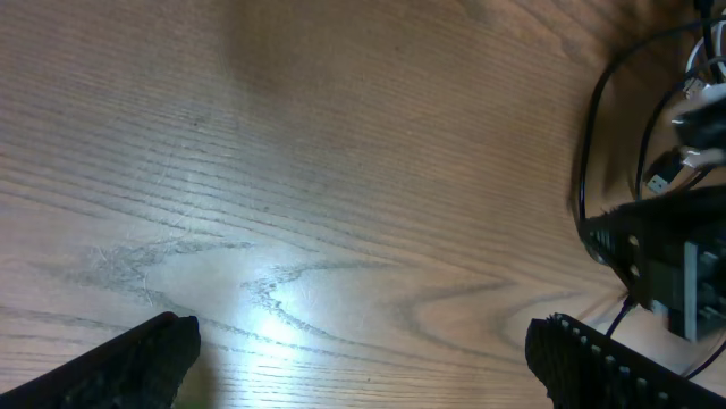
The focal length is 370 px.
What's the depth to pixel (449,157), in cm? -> 26.8 centimeters
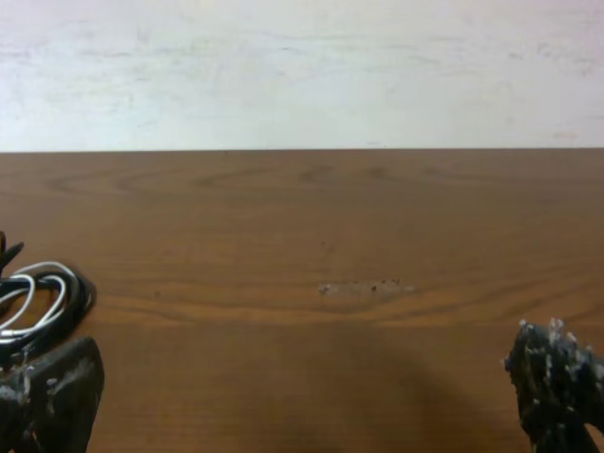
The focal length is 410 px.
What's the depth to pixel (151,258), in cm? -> 38.5 centimeters
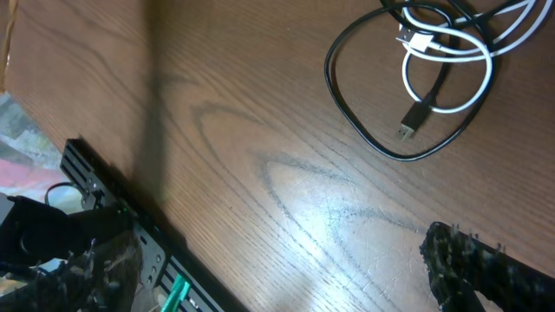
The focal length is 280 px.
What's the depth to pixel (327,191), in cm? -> 27.3 centimeters
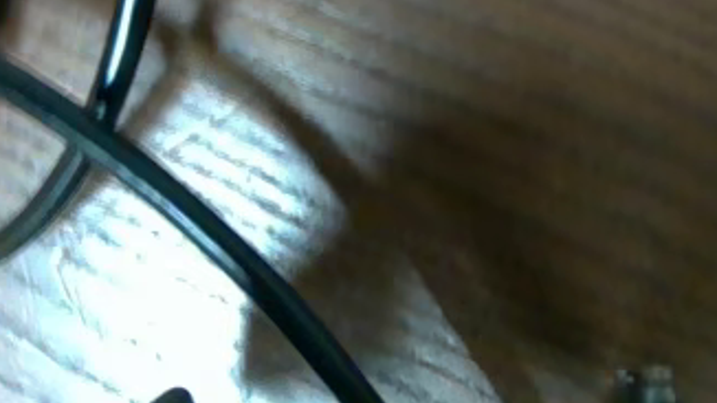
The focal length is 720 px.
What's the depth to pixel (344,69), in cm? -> 9.6 centimeters
